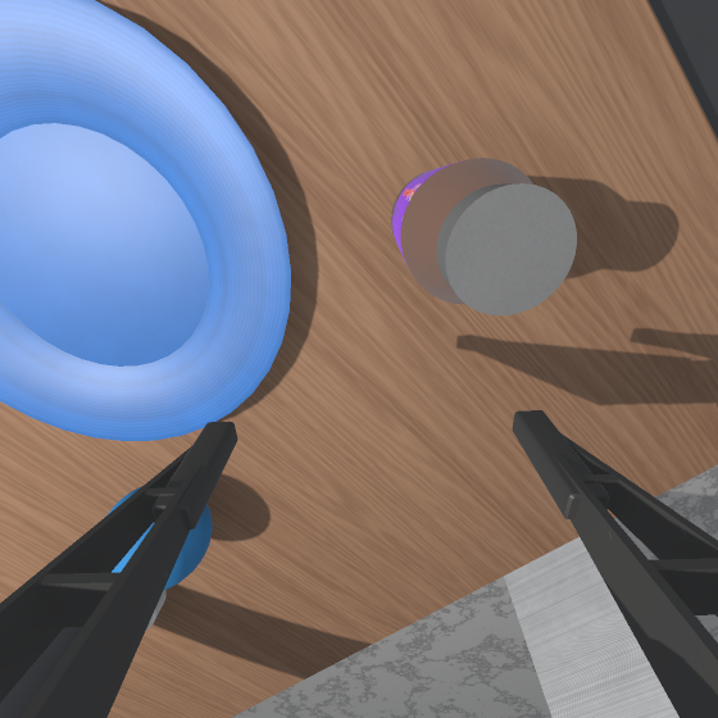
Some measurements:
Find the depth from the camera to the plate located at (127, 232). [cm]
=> 19 cm, roughly.
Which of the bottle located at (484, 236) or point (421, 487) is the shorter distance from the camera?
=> The bottle located at (484, 236), it seems.
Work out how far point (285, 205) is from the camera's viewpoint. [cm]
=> Close to 19 cm.
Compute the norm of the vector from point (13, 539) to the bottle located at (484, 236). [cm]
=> I'd say 41 cm.
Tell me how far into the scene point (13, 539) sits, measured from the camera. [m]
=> Around 0.30 m.
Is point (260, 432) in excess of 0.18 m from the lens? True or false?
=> true
